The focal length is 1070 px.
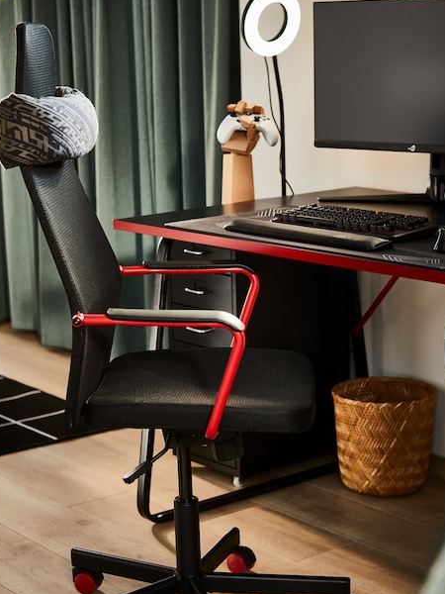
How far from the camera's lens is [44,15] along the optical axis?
4107 mm

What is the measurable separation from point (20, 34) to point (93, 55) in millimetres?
2175

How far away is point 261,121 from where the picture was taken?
2.91m

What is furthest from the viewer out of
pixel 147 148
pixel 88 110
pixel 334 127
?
pixel 147 148

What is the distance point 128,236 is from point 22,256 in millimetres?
852

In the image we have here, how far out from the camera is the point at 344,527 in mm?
2562

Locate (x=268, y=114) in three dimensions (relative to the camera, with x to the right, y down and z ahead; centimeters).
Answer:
(14, -55, 326)

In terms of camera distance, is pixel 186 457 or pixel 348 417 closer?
pixel 186 457

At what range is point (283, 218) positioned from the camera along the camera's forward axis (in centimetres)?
241

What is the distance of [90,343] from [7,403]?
1.80 metres

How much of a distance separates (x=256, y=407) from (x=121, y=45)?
2317 mm

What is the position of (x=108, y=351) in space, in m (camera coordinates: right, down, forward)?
(-0.22, 0.11, 2.06)

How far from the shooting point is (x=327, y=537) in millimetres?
2504

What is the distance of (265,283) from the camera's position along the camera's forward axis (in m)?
2.79

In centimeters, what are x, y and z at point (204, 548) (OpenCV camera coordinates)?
(-4, 57, 240)

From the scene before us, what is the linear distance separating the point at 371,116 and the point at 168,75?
1.08m

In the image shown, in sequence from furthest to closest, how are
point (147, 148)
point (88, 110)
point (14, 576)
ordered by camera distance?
point (147, 148)
point (14, 576)
point (88, 110)

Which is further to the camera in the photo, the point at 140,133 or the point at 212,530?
the point at 140,133

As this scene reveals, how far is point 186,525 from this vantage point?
6.67 feet

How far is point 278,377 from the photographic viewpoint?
6.51 feet

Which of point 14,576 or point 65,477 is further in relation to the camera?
point 65,477

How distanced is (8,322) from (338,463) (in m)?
2.32

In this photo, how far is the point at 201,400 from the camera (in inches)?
73.0
